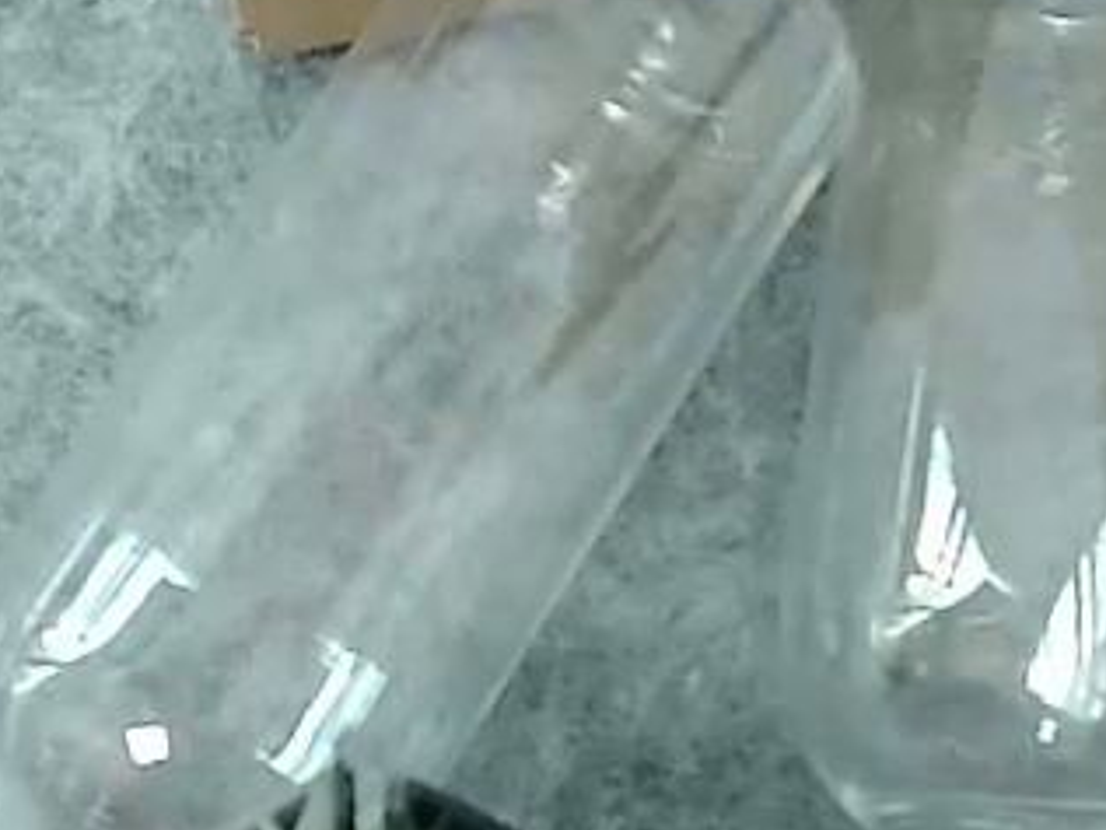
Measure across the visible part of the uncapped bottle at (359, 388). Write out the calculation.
Physical span ≈ 5.8 cm
Edges: (182, 271), (593, 544)
Span in pixels = √((593 − 182)² + (544 − 271)²) = 493 px
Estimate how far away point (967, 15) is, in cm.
16.1
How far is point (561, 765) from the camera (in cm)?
16.4
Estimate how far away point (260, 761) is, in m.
0.155
